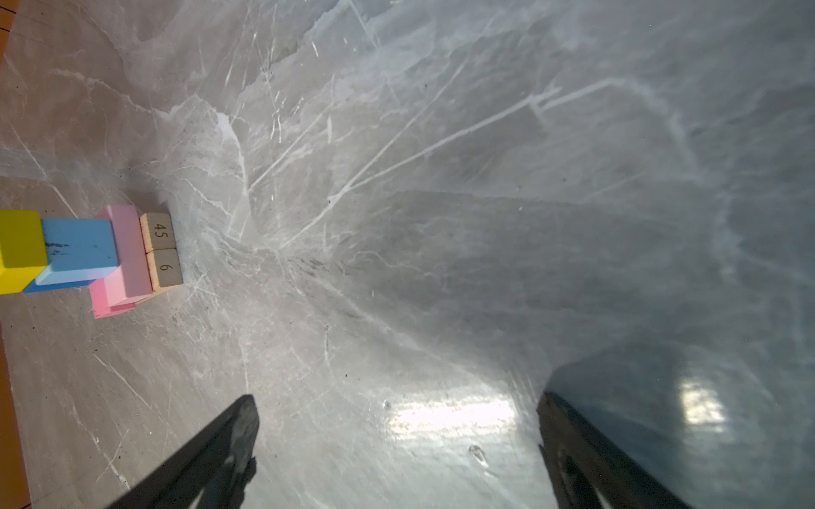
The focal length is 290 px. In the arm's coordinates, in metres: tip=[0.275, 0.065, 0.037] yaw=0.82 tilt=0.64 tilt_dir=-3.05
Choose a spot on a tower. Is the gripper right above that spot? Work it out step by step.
Tower: at (80, 251)
Going straight down, the gripper lands at: (426, 374)
Error right in the image ≈ -0.201 m
Error up in the image ≈ 0.044 m
Image right, in the arm's axes = (cos(yaw), sin(yaw)) = (cos(0.82), sin(0.82)) = (0.682, 0.731)
Image up, in the arm's axes = (-sin(yaw), cos(yaw)) = (-0.731, 0.682)
Move = error right × image right + error up × image up = -0.201 × (0.682, 0.731) + 0.044 × (-0.731, 0.682) = (-0.169, -0.117) m
New position = tip + move = (0.275, 0.065) + (-0.169, -0.117) = (0.106, -0.052) m
Distance to move = √((-0.169)² + (-0.117)²) = 0.206 m
Lined up (within 0.02 m)? 0.206 ≥ 0.02, so no
